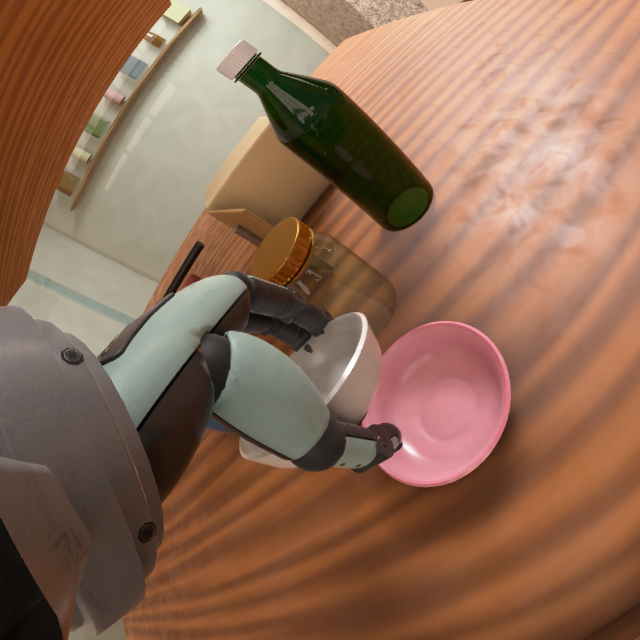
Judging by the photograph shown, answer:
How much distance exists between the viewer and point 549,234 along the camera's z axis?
188 mm

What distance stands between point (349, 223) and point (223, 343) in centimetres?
32.7

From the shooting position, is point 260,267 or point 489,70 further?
point 489,70

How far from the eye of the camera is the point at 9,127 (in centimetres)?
34.3

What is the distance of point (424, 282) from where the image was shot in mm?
261

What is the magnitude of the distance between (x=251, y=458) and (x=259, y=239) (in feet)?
1.003

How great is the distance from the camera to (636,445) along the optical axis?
104mm

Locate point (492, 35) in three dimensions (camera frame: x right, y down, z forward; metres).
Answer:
(0.256, -0.423, 0.311)

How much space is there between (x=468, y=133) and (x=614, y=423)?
300 mm

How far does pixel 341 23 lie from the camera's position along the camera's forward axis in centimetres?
192.1

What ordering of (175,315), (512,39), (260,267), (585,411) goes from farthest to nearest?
(512,39)
(260,267)
(585,411)
(175,315)

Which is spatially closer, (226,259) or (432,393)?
(432,393)

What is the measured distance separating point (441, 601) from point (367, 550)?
0.068 metres

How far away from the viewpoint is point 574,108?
0.624ft

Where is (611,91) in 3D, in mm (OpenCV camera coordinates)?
(263, -206, 160)

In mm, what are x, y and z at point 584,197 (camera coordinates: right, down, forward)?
(190, -88, 171)

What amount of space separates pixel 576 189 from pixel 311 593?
37.8cm

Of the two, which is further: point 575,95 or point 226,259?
point 226,259

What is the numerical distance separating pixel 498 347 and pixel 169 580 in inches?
21.82

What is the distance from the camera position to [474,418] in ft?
0.588

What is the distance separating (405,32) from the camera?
1.784ft

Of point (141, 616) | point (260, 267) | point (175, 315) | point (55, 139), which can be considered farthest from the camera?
point (55, 139)

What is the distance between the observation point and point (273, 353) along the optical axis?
0.083 m
